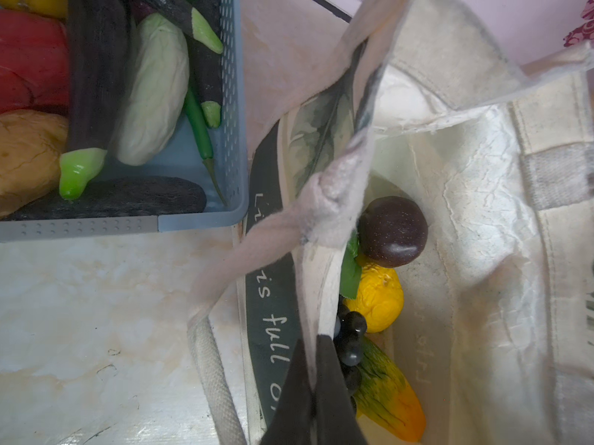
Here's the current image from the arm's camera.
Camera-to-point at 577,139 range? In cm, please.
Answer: 12.6cm.
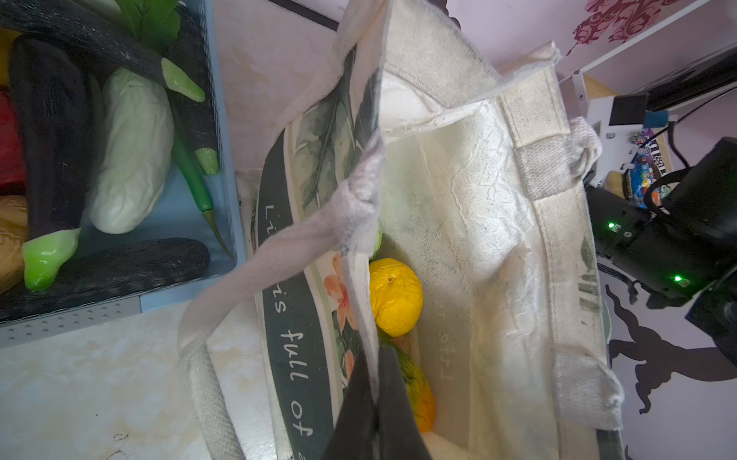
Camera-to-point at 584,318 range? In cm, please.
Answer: 19.0cm.
